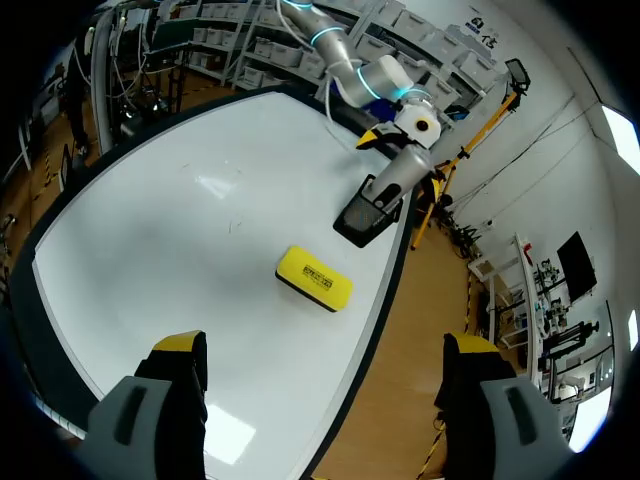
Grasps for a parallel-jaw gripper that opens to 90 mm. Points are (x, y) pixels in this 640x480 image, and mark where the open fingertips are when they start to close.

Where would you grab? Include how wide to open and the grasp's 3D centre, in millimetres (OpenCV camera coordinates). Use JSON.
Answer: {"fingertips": [[298, 304], [328, 263]], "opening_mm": 87, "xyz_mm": [-15, 56, 310]}

